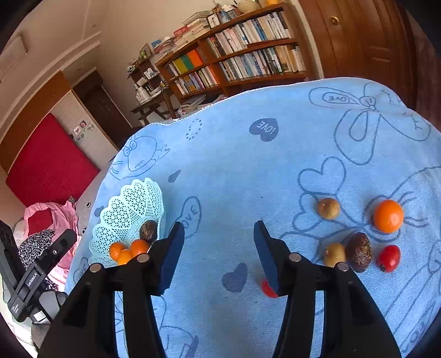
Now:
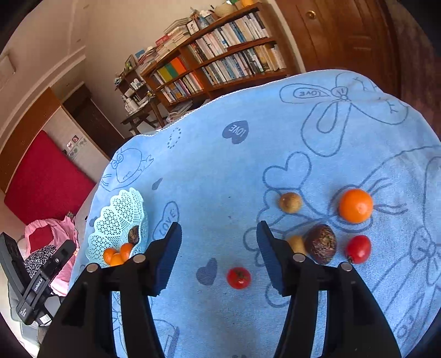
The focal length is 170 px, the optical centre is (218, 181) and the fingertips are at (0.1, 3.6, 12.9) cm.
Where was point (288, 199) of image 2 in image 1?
[329, 205]
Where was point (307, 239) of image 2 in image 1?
[347, 247]
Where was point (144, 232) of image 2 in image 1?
[162, 229]
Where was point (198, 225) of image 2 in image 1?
[224, 225]
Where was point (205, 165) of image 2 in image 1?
[229, 160]
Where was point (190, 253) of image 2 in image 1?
[215, 255]
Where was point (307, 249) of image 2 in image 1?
[348, 257]
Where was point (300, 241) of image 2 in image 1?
[340, 248]
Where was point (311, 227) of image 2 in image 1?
[347, 235]
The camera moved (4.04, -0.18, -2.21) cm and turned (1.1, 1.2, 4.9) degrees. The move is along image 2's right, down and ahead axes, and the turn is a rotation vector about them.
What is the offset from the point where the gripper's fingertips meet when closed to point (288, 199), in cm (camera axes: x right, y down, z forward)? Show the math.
In image 1: (329, 205)
Lens distortion: too large to triangulate
Estimated depth ~ 18.4 cm
Right of the camera ~ 8.1 cm
Down from the camera ~ 2.1 cm
Offset = (right, down, depth) - fingertips = (8.1, 2.1, 18.4) - (0.1, 3.6, 12.9) = (8.0, -1.5, 5.5) cm
Would closing now pinch that exact spot? no
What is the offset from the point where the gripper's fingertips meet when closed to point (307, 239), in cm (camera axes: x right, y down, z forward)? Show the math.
In image 1: (347, 247)
Lens distortion: too large to triangulate
Estimated depth ~ 14.1 cm
Right of the camera ~ 8.5 cm
Down from the camera ~ 5.6 cm
Offset = (right, down, depth) - fingertips = (8.5, 5.6, 14.1) - (0.1, 3.6, 12.9) = (8.4, 2.0, 1.2) cm
Would closing now pinch that exact spot? no
